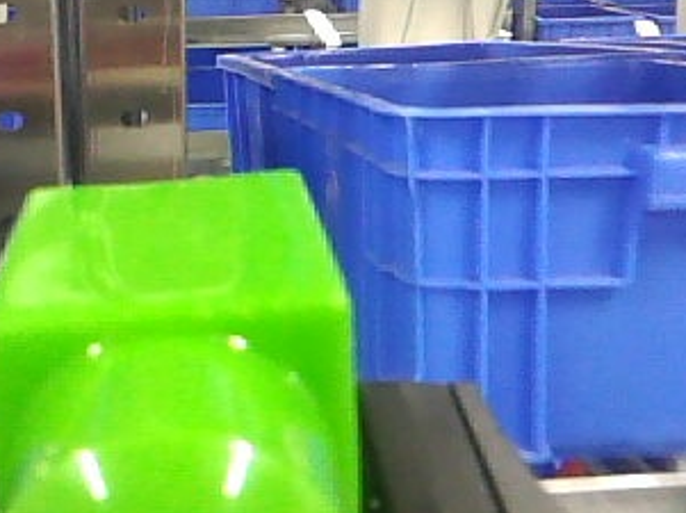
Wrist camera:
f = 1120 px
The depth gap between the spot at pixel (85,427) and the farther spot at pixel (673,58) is 85.0 centimeters.
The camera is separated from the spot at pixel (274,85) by 61.3 centimeters.
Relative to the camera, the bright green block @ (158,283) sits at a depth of 9.1 centimeters.
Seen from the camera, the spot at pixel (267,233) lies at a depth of 10.2 centimeters.
